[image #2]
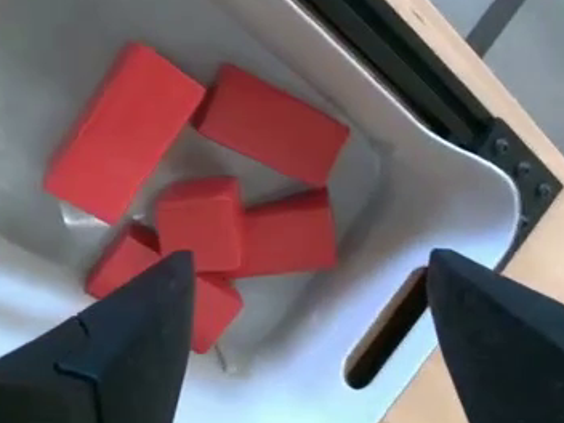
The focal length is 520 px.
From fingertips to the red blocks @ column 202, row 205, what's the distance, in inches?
4.2 inches
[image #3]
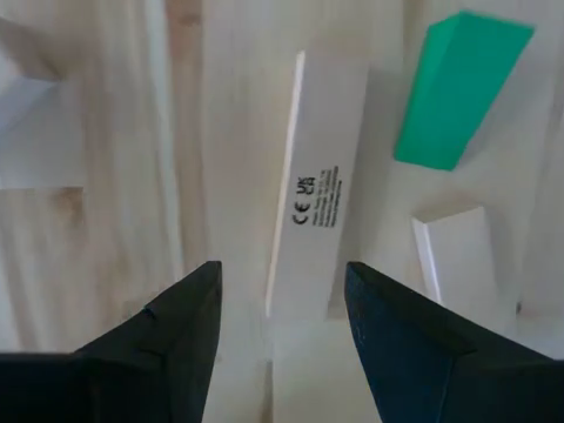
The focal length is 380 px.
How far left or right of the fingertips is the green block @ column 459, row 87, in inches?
right by 3.1 inches
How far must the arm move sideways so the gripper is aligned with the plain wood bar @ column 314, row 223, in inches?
right by 0.8 inches
